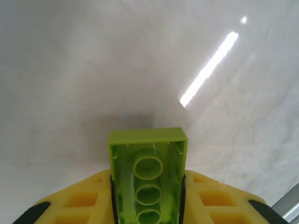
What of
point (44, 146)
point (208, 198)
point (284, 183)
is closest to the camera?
point (208, 198)

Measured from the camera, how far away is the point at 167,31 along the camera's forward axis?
8.2 centimetres

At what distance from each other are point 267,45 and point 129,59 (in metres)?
0.068

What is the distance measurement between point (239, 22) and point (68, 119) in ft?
0.308

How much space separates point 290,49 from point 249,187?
87mm

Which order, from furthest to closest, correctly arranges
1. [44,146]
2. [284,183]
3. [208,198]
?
[284,183]
[44,146]
[208,198]

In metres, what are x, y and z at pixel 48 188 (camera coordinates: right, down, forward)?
(-0.057, 0.044, 0.106)

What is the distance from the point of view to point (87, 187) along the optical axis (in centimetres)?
7.2

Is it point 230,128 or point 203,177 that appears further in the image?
point 230,128

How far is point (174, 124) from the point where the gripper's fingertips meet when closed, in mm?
32

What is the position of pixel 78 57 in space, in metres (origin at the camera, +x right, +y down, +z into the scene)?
(-0.031, -0.025, 0.082)

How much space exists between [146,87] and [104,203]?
54mm

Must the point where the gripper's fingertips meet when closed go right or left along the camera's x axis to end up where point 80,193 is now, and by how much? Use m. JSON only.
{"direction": "left", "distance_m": 0.026}

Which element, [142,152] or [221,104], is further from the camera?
[221,104]

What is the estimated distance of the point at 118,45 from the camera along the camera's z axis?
0.082m

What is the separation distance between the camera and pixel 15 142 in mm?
94

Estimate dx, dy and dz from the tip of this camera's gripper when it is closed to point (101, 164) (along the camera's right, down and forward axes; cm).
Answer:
(-2.6, -0.5, 1.1)

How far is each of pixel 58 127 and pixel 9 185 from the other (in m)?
0.048

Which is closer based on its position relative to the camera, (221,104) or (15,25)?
(15,25)

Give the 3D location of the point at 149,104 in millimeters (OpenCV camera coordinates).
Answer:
(1, -4, 94)

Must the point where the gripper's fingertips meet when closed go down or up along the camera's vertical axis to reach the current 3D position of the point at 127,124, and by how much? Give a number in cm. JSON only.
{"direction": "up", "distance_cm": 2.9}

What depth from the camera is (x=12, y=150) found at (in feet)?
0.312

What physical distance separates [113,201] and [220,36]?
0.084 meters

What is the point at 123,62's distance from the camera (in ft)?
0.279

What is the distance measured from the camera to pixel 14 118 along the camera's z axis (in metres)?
0.089

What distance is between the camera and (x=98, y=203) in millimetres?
61

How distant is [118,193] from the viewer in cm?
7.3
